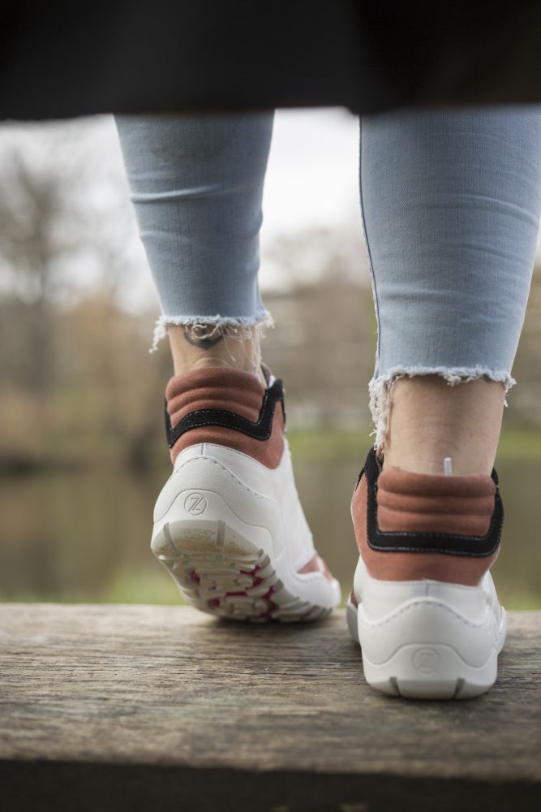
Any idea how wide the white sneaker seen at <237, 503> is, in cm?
8.5cm
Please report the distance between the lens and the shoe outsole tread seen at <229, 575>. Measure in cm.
63.9cm
